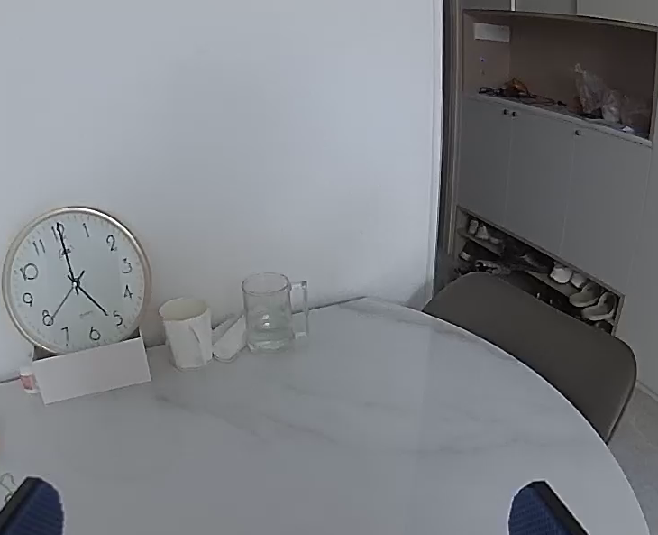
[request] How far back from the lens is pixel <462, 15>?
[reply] 2666 millimeters
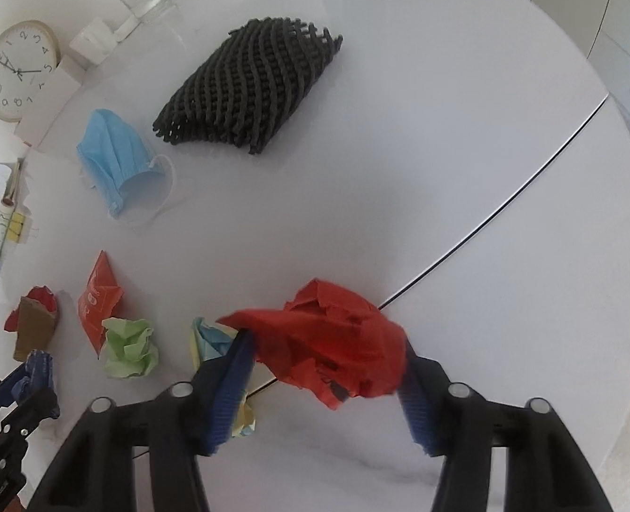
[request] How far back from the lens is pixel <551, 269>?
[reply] 110 millimeters
